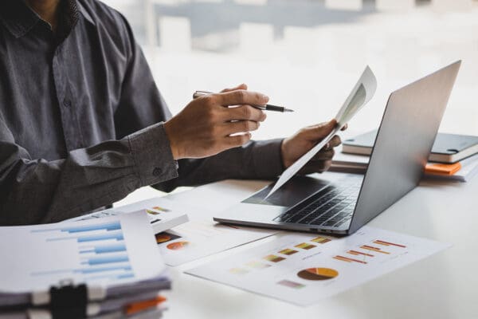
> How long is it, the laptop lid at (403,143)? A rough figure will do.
0.3 m.
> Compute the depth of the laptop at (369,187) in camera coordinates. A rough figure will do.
1.4 m.
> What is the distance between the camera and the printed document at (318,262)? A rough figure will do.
1.3 m.
